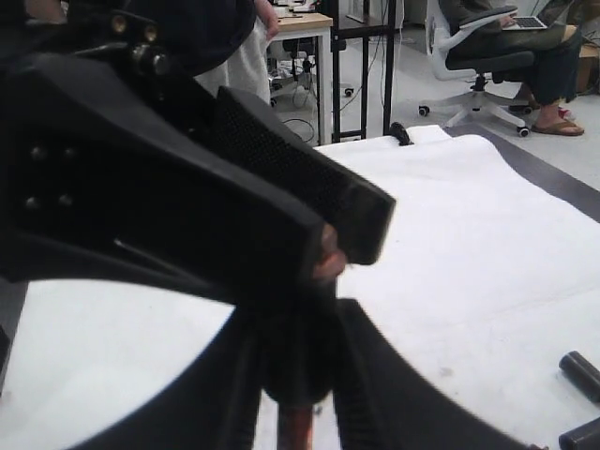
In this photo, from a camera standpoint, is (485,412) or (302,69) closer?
(485,412)

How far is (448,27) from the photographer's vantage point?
2.417 m

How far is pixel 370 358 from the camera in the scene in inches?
3.40

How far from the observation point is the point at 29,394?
0.357 meters

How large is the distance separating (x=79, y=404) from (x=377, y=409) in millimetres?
349

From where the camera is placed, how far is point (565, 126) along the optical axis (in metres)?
2.505

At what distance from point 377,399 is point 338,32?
6.513ft

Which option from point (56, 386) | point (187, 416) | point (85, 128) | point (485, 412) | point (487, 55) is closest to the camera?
point (187, 416)

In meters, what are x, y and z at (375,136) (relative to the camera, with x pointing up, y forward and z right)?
(0.383, 2.570, 0.422)

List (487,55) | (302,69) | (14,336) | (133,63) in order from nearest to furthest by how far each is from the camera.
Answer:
1. (133,63)
2. (14,336)
3. (487,55)
4. (302,69)

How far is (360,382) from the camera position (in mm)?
82

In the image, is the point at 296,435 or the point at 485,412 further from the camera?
the point at 485,412

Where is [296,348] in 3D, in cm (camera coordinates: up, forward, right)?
(-3.2, 10.3, -0.1)

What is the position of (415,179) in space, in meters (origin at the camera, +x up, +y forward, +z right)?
(0.034, 0.619, 0.156)

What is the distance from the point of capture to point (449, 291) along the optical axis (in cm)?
43.1

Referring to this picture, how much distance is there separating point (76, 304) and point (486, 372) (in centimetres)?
36.7

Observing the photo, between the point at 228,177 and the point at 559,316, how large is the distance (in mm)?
399

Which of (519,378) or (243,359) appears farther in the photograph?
(519,378)

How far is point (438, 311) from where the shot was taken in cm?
40.9

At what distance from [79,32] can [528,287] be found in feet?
1.386

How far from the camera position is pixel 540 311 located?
1.326 ft

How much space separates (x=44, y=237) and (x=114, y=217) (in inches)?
0.75

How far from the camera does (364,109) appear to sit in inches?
99.69
